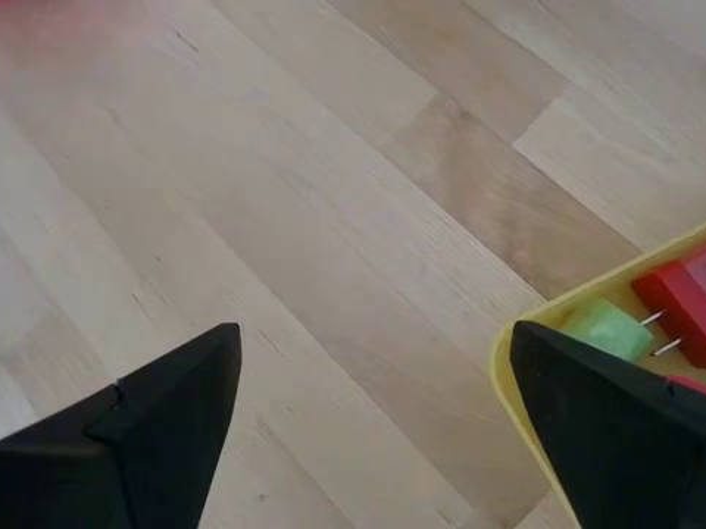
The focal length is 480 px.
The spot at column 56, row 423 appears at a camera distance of 6.1 centimetres.
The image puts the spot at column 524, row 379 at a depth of 10.2 centimetres.
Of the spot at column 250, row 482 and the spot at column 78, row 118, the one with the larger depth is the spot at column 78, row 118.
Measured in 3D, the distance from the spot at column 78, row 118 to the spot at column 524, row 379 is 30.3 centimetres.
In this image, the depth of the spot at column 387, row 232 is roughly 24.7 centimetres.
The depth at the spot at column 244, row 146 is 26.9 centimetres.
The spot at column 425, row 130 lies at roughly 25.5 centimetres from the camera.
